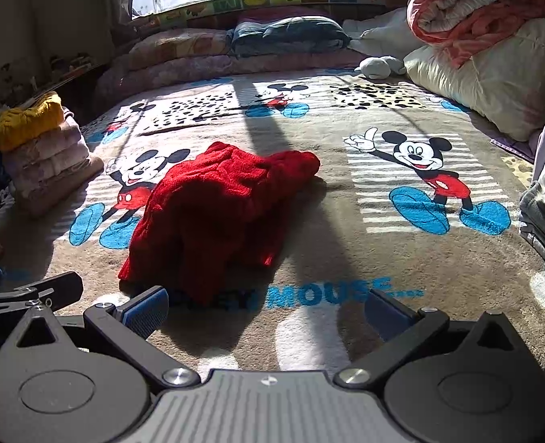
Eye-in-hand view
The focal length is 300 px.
depth at the spot at <289, 48> (millimeters): 1253
cartoon-mouse blanket pixel: <410, 269>
the spot at <214, 20> z distance from camera (millimeters): 1503
